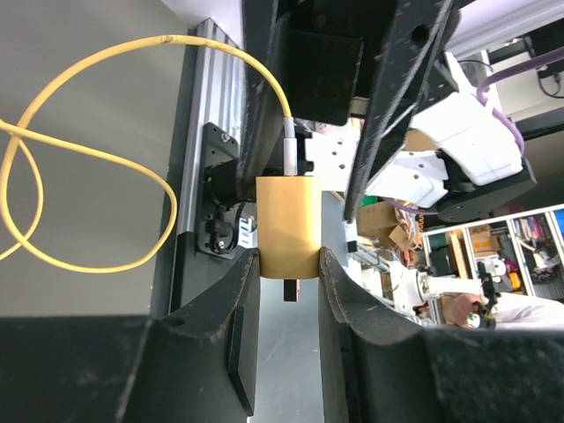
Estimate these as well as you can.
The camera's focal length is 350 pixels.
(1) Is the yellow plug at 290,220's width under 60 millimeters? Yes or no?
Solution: Yes
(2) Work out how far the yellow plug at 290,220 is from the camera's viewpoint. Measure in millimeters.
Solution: 136 millimeters
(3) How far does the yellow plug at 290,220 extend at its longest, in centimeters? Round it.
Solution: 4 centimeters
